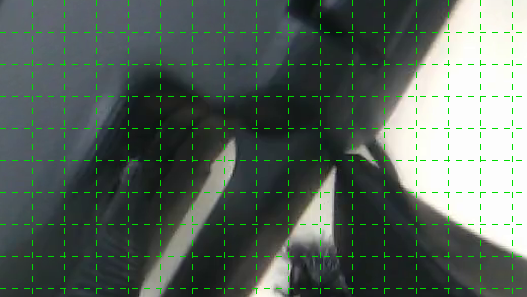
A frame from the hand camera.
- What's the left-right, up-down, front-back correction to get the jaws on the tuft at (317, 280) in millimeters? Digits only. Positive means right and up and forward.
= 42, -114, 107
